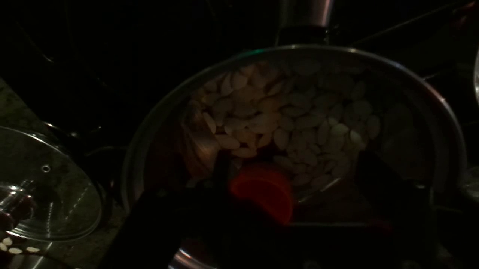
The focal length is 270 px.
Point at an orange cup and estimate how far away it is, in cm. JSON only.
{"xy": [262, 186], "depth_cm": 21.5}
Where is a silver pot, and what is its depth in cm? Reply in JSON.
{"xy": [441, 101], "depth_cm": 11.7}
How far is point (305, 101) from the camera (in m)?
0.201
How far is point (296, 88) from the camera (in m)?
0.194
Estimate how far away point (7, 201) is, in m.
0.305
